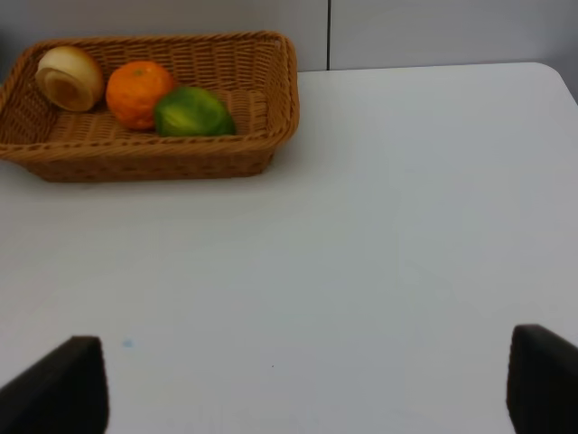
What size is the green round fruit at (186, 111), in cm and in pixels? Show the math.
Physical size ≈ 6.8 cm
Opposite edges: (154, 111), (228, 111)
Size in the image = 228 - 154 = 74 px
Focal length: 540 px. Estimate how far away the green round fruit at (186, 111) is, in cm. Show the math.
Distance = focal length × physical size / size in the image = 540 × 6.8 / 74 = 49.6 cm
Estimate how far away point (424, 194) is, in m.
0.521
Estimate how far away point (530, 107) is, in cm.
60.5
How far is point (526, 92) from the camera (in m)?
0.624
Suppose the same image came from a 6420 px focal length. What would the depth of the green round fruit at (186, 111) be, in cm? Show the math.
Distance = focal length × physical size / size in the image = 6420 × 6.8 / 74 = 589.9 cm
